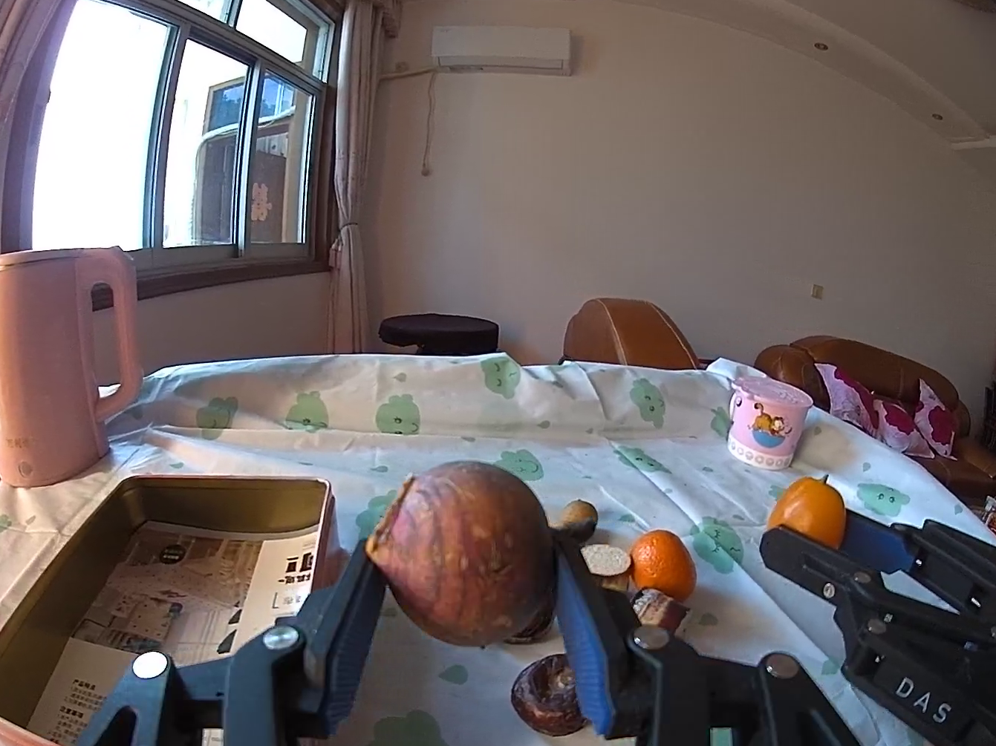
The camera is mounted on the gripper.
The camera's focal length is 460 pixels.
Q1. Let's figure out how wide the brownish-red round fruit at [461, 545] is.
A1. 42mm

Q2. Which sits closer to the camera, the pink mug at [770, 412] or the brownish-red round fruit at [461, 545], in this frame?
A2. The brownish-red round fruit

